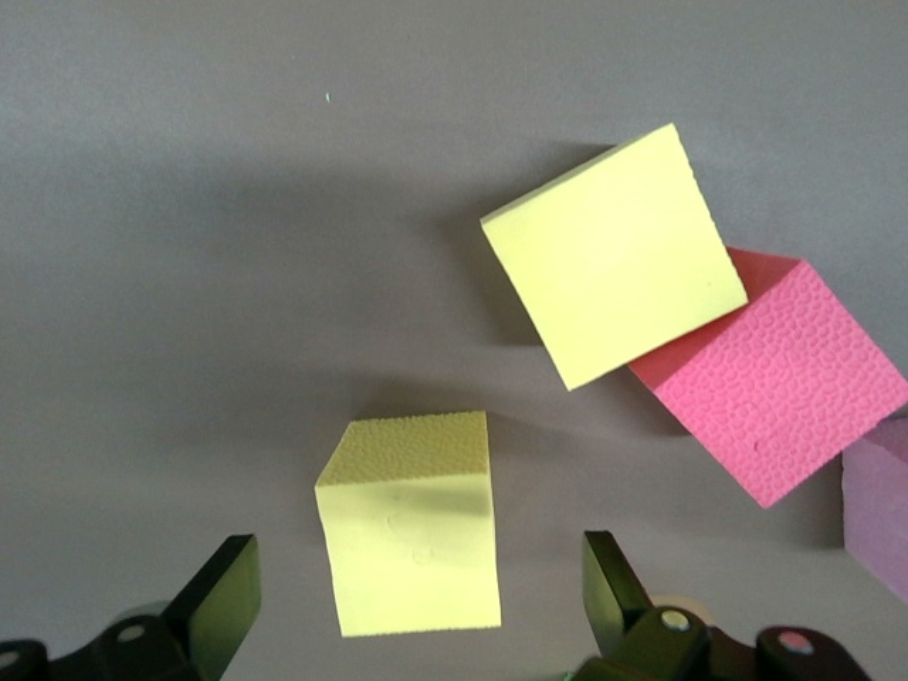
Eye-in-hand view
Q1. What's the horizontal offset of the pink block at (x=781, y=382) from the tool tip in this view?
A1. Approximately 11.4 cm to the right.

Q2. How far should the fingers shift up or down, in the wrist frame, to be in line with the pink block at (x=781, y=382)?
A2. Offset is 4.6 cm up.

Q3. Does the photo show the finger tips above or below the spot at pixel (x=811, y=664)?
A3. In the photo, the finger tips are above the spot at pixel (x=811, y=664).

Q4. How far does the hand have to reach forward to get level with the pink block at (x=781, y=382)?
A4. Roughly 1.4 cm ahead of the tips.

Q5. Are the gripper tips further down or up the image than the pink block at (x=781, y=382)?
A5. In the image, the gripper tips appear further down.

